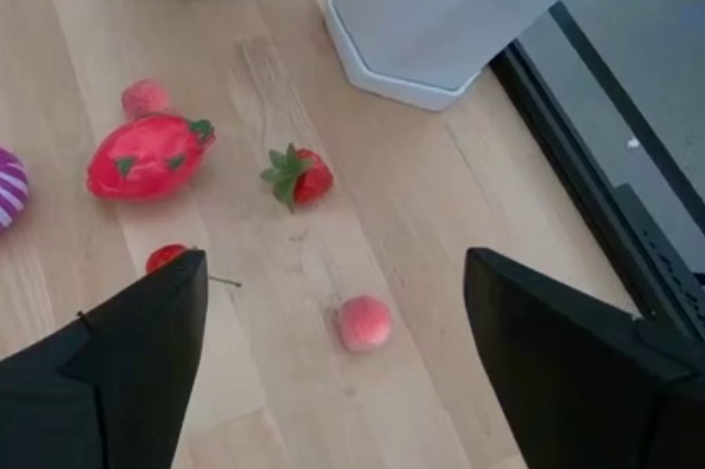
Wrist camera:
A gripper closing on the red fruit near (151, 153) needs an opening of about 6 centimeters.
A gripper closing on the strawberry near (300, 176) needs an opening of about 3 centimeters.
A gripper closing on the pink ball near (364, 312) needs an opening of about 3 centimeters.
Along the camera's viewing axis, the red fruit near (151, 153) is 30 centimeters out.
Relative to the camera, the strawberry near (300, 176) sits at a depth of 33 centimeters.
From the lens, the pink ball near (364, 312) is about 31 centimeters away.
